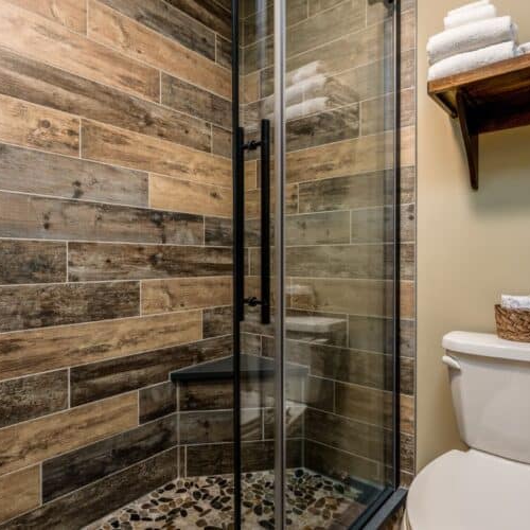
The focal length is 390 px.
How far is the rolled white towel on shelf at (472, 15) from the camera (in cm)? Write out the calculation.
Opposite edges: (443, 20), (495, 6)
Real size ≈ 15.0 cm
Apparent size = sqrt((495 - 443)^2 + (20 - 6)^2) = 54 px
Depth = focal length * real size / apparent size = 390 * 15.0 / 54 = 108.3 cm
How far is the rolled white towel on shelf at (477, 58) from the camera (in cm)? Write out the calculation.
Opposite edges: (427, 72), (517, 47)
Real size ≈ 25.8 cm
Apparent size = sqrt((517 - 427)^2 + (72 - 47)^2) = 93 px
Depth = focal length * real size / apparent size = 390 * 25.8 / 93 = 108.2 cm
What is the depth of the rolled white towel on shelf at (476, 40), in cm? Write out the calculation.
Opposite edges: (426, 50), (515, 25)
Real size ≈ 25.5 cm
Apparent size = sqrt((515 - 426)^2 + (50 - 25)^2) = 92 px
Depth = focal length * real size / apparent size = 390 * 25.5 / 92 = 108.1 cm
